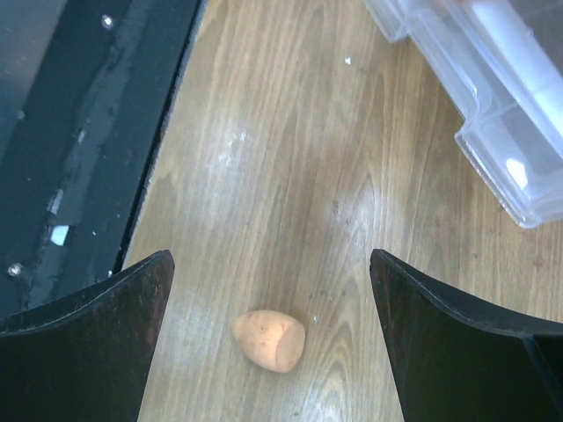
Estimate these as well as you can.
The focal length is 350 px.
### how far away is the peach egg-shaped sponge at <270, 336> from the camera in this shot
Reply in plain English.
Along the camera's viewing axis, the peach egg-shaped sponge at <270, 336> is 23.4 cm out.

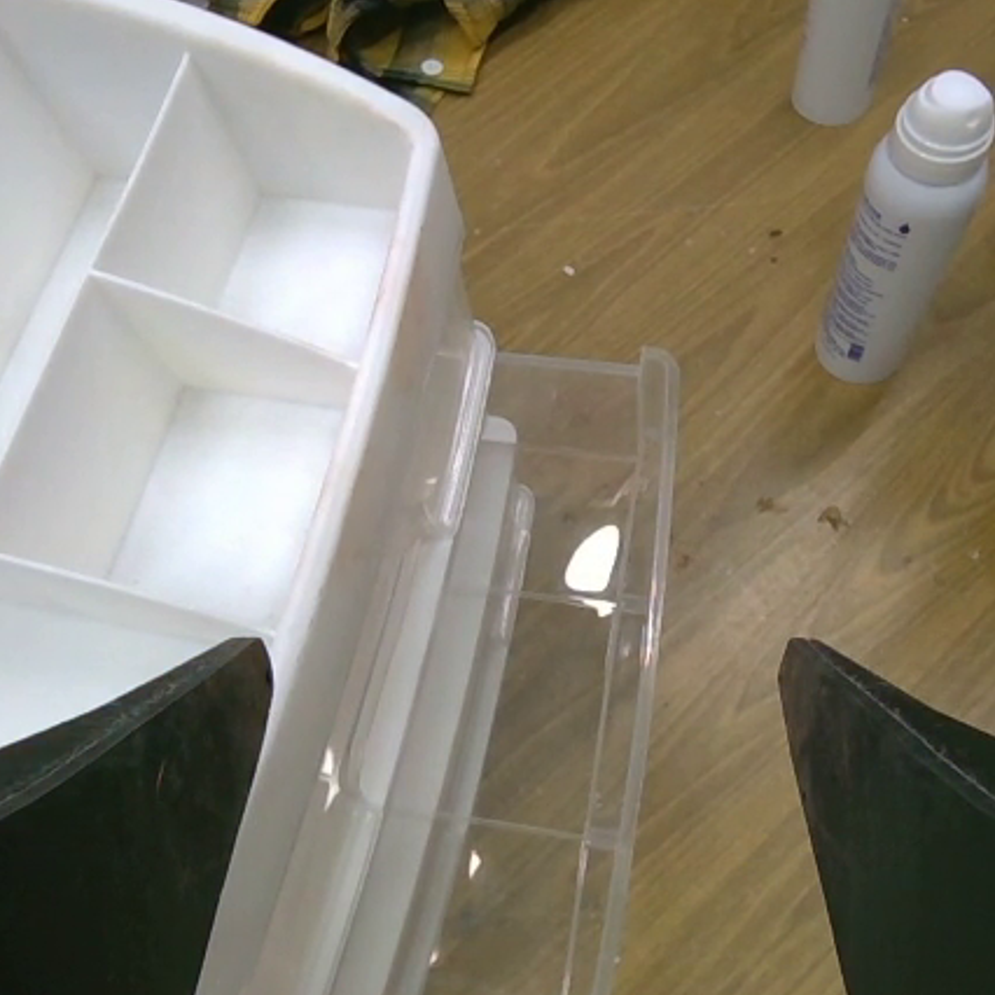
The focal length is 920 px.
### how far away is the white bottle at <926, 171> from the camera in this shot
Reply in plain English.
Along the camera's viewing axis, the white bottle at <926, 171> is 32.2 cm out.

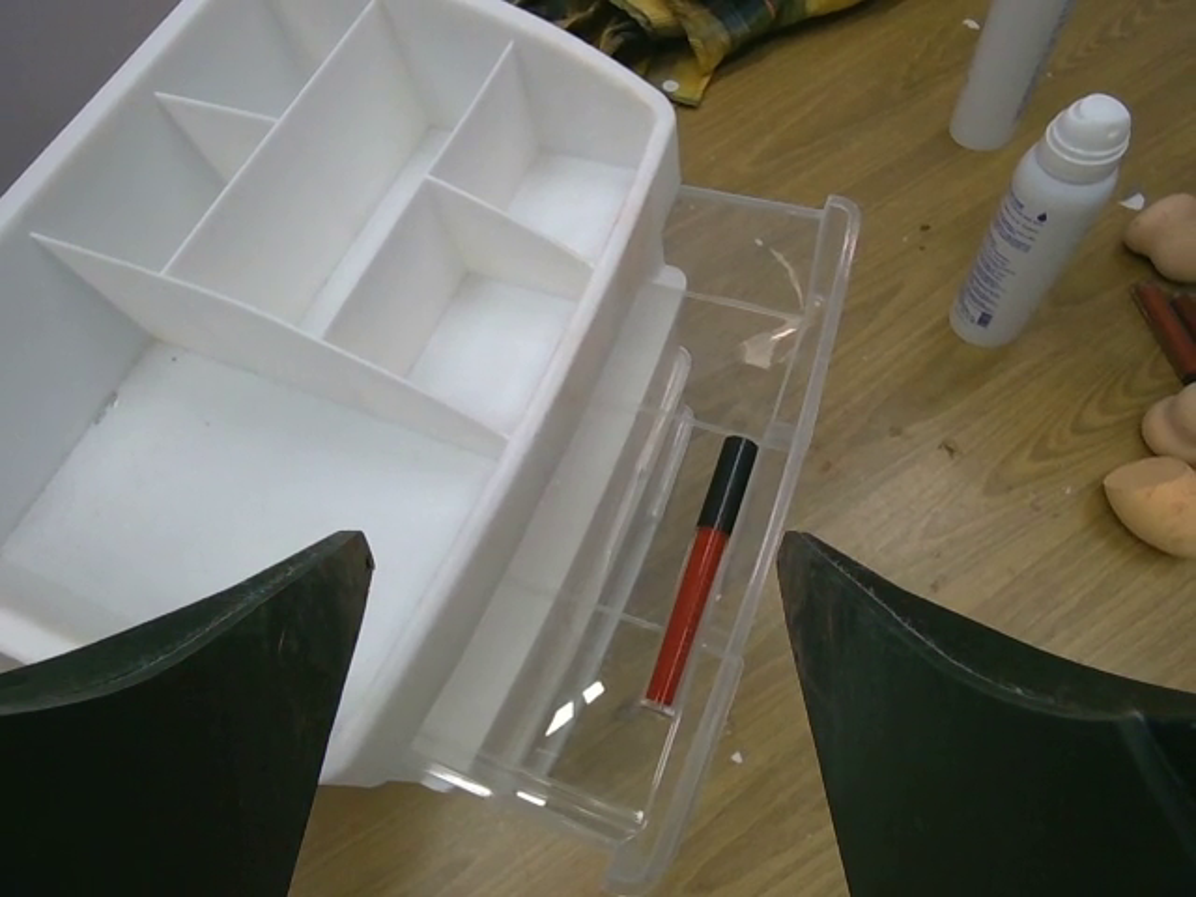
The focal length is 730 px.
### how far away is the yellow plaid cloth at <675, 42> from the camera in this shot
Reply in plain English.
Along the camera's viewing axis, the yellow plaid cloth at <675, 42> is 56.9 cm out.

